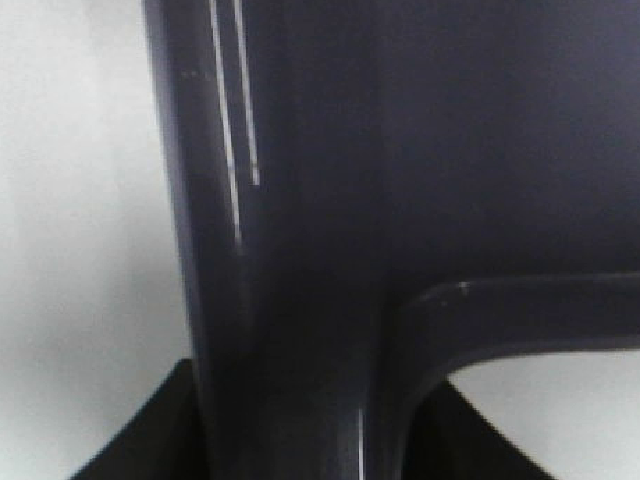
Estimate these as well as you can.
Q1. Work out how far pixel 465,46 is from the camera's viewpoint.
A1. approximately 0.120 metres

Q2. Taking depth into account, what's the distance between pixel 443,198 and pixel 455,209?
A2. approximately 0.003 metres

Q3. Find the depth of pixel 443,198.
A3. approximately 0.127 metres

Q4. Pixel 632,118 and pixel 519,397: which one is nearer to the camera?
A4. pixel 632,118

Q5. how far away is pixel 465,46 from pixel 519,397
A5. approximately 0.074 metres

